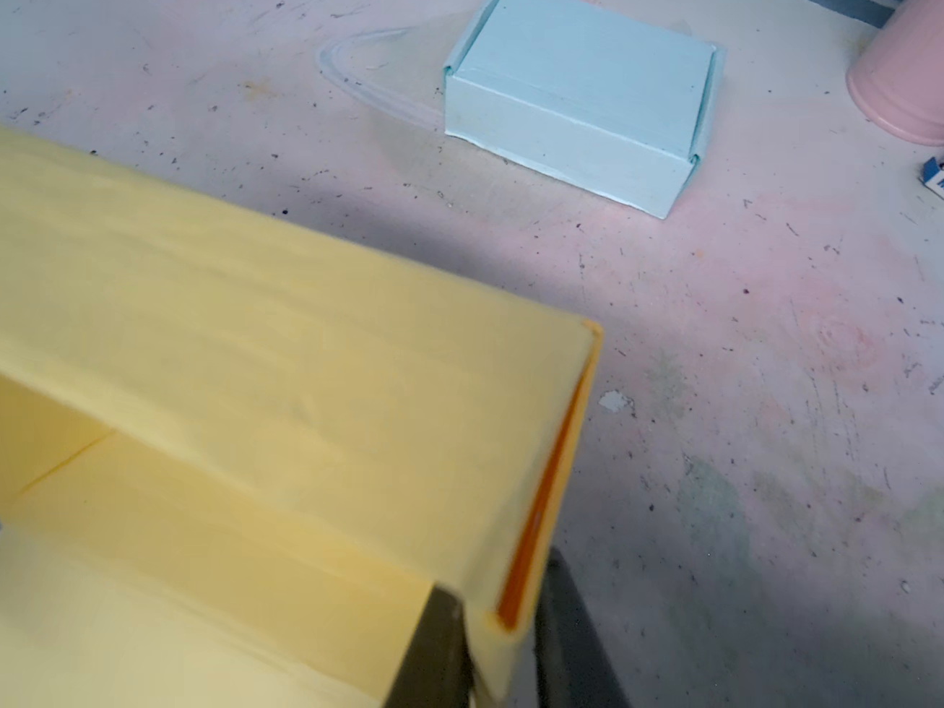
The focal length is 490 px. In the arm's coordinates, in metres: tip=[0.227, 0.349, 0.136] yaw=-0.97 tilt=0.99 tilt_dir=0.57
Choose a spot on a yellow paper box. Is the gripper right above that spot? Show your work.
Yellow paper box: at (256, 417)
Spot straight below the gripper: (491, 574)
Offset right in the picture ≈ -0.038 m
Offset up in the picture ≈ 0.019 m
Picture right, in the arm's axes = (cos(yaw), sin(yaw)) = (cos(-0.97), sin(-0.97)) = (0.565, -0.825)
Picture up, in the arm's axes = (-sin(yaw), cos(yaw)) = (0.825, 0.565)
Move = offset right · picture right + offset up · picture up = -0.038 · (0.565, -0.825) + 0.019 · (0.825, 0.565) = (-0.006, 0.042) m
Target = tip + move = (0.227, 0.349) + (-0.006, 0.042) = (0.221, 0.391) m
Distance to move = √((-0.006)² + 0.042²) = 0.042 m
Lined up (within 0.02 m)? 0.042 ≥ 0.02, so no
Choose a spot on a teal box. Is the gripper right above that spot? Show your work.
Teal box: at (583, 92)
Spot straight below the gripper: (491, 574)
Offset right in the picture ≈ 0.059 m
Offset up in the picture ≈ 0.237 m
Picture right, in the arm's axes = (cos(yaw), sin(yaw)) = (cos(-0.97), sin(-0.97)) = (0.565, -0.825)
Picture up, in the arm's axes = (-sin(yaw), cos(yaw)) = (0.825, 0.565)
Move = offset right · picture right + offset up · picture up = 0.059 · (0.565, -0.825) + 0.237 · (0.825, 0.565) = (0.229, 0.085) m
Target = tip + move = (0.227, 0.349) + (0.229, 0.085) = (0.456, 0.434) m
Distance to move = √(0.229² + 0.085²) = 0.244 m
Lined up (within 0.02 m)? 0.244 ≥ 0.02, so no
